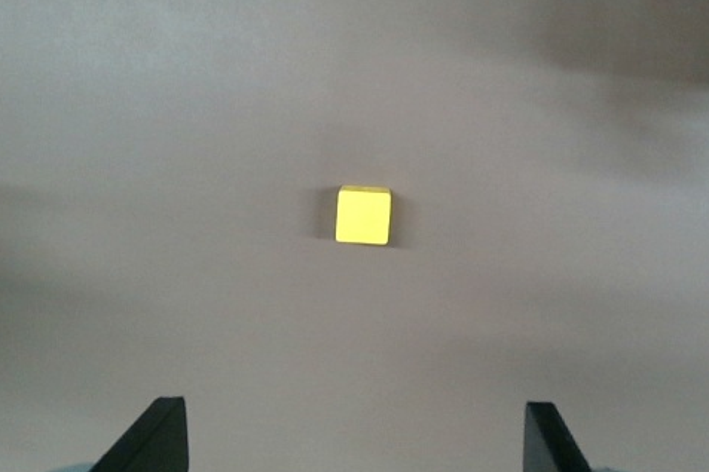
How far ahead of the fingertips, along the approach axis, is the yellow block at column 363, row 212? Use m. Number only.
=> 0.388
